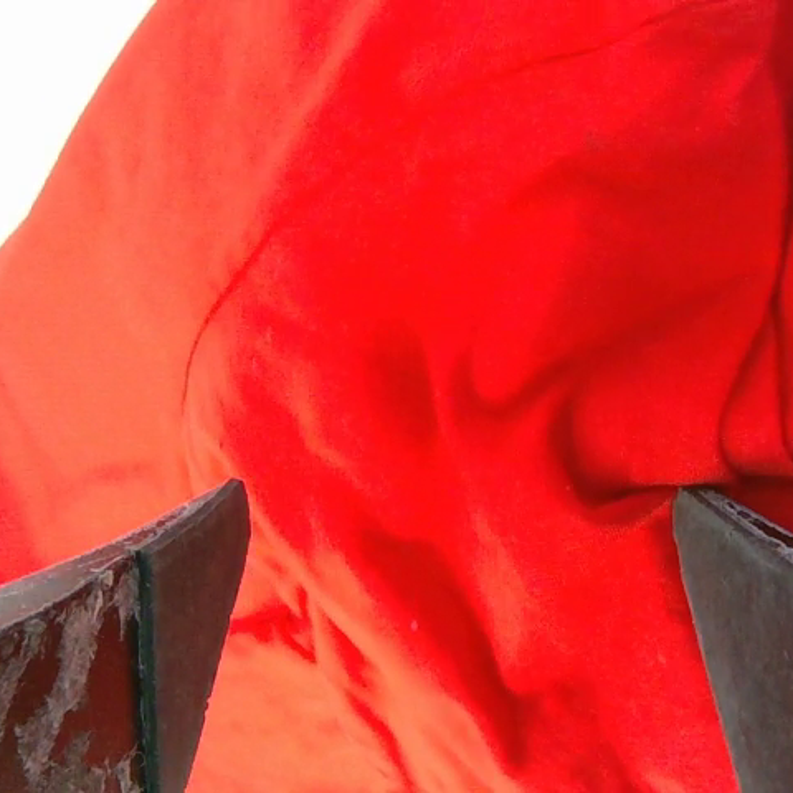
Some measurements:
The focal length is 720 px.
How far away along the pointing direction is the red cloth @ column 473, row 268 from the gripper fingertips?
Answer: 0.036 m
